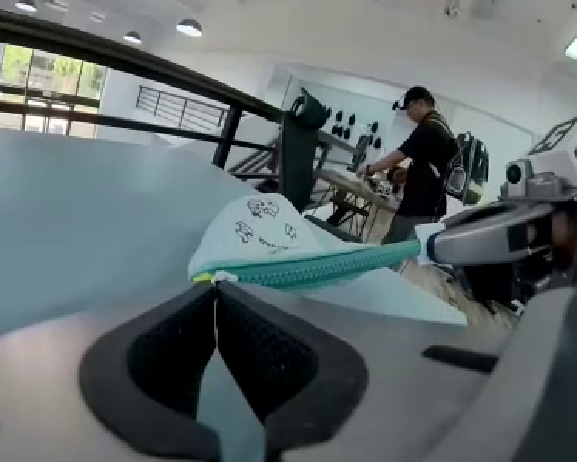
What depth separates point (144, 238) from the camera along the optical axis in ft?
0.795

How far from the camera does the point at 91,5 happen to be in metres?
2.524

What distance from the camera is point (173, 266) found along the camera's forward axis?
232 mm

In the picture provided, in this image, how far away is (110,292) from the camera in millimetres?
162

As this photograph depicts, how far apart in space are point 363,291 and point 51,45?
83.2cm

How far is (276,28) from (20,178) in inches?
212.19

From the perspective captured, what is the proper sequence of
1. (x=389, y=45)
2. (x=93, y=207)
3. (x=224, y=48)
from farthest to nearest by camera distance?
(x=224, y=48), (x=389, y=45), (x=93, y=207)

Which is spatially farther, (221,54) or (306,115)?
(221,54)

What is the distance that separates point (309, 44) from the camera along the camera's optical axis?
361.3cm

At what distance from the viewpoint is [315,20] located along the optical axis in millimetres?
3412

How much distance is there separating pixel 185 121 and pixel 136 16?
11.718ft

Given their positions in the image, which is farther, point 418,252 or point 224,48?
point 224,48

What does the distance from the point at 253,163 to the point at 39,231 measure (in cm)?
323.2

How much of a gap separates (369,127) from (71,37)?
18.156ft

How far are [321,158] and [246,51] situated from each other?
12.750 ft

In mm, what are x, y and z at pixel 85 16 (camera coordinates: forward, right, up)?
(2660, -4742, 5185)

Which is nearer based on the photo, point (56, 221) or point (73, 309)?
point (73, 309)

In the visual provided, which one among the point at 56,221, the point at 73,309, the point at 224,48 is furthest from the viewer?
the point at 224,48

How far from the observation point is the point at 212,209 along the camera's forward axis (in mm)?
394

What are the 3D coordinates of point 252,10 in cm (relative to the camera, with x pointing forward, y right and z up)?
(373.1, -47.2, 484.9)

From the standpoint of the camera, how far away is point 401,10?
280.4 cm

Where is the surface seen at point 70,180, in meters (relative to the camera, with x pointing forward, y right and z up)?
(0.244, -0.320, 0.059)

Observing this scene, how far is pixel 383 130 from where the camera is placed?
4.850m
